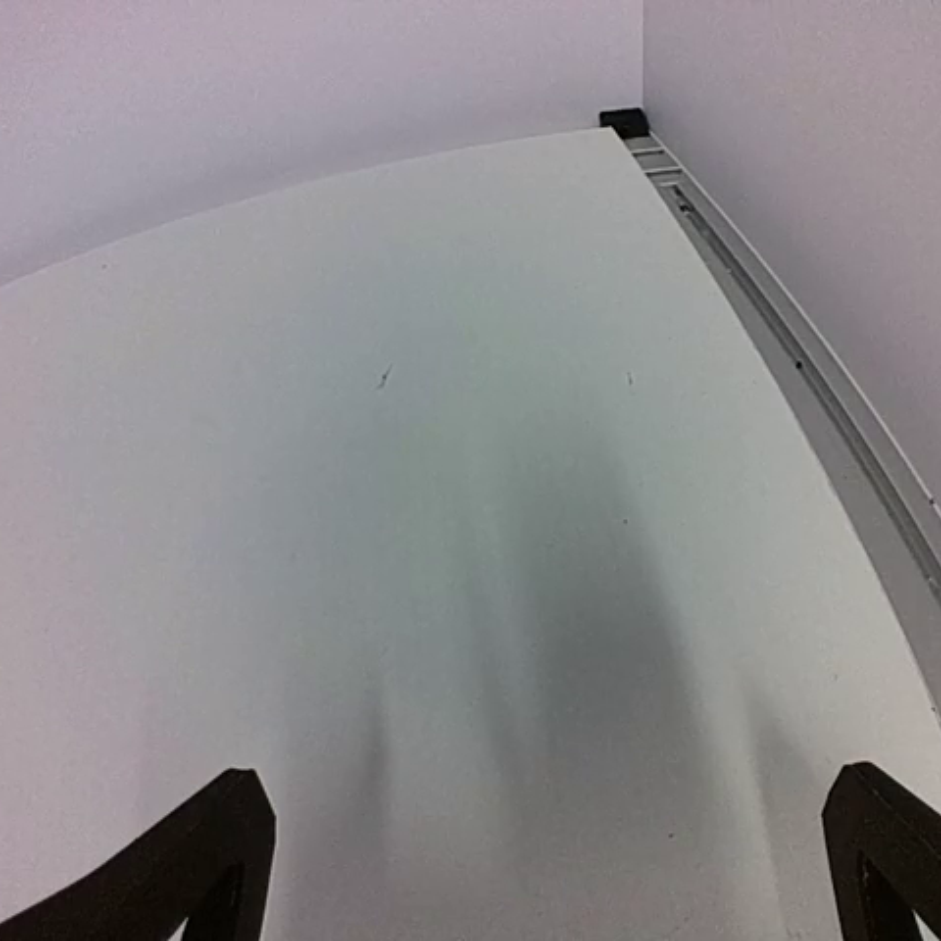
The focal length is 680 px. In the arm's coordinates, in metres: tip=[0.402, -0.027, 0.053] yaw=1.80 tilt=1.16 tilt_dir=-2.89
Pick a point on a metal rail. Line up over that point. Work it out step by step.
Metal rail: pixel (881, 530)
Where the gripper would land: (568, 860)
Gap right in the picture ≈ 0.101 m
Gap up in the picture ≈ 0.088 m
Picture right, in the arm's axes = (cos(yaw), sin(yaw)) = (cos(1.80), sin(1.80)) = (-0.227, 0.974)
Picture up, in the arm's axes = (-sin(yaw), cos(yaw)) = (-0.974, -0.227)
Move = gap right × picture right + gap up × picture up = 0.101 × (-0.227, 0.974) + 0.088 × (-0.974, -0.227) = (-0.109, 0.078) m
Goal = tip + move = (0.402, -0.027) + (-0.109, 0.078) = (0.293, 0.051) m
Length of the move = √((-0.109)² + 0.078²) = 0.134 m
Lined up before the move (within 0.02 m)? 0.134 ≥ 0.02, so no
